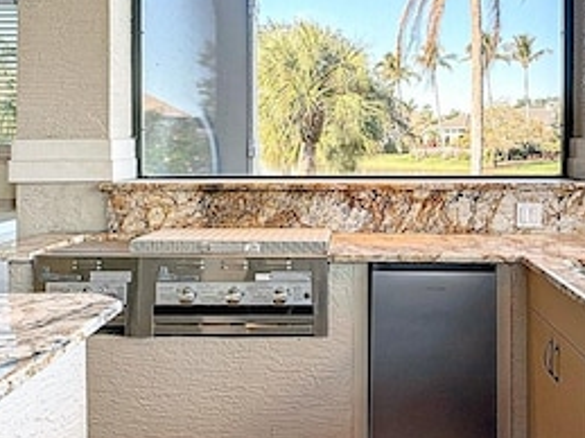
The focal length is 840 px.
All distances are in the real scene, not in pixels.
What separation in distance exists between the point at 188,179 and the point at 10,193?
2984 mm

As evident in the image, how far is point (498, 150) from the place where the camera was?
137 inches

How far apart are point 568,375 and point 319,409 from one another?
2.83 feet

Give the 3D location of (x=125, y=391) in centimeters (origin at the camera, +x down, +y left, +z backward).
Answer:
(55, 53, -287)

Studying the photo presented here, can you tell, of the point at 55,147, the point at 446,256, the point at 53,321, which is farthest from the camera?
the point at 55,147

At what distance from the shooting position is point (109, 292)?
9.22 ft

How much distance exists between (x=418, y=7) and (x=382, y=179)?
0.74 meters

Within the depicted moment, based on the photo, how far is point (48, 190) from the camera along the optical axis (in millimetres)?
3336

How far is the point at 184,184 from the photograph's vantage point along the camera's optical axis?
3.34 meters

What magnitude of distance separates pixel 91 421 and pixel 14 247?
652 millimetres

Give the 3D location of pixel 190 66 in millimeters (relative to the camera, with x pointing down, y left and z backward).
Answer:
(-660, 431, -3614)

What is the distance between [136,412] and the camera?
2.87 meters

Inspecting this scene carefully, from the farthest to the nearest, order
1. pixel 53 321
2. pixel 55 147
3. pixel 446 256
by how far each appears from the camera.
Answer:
pixel 55 147 > pixel 446 256 > pixel 53 321

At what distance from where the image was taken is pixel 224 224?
10.9 feet

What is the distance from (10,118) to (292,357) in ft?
11.7

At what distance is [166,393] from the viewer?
284cm

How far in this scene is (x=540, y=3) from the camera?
3418 millimetres

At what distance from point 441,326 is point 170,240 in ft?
3.10

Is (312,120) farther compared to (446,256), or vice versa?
(312,120)

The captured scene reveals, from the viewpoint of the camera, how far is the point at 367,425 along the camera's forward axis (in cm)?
284

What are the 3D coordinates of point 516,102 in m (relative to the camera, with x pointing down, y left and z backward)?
(-0.49, -0.95, -3.46)

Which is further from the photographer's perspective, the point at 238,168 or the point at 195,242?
the point at 238,168

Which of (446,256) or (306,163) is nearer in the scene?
(446,256)
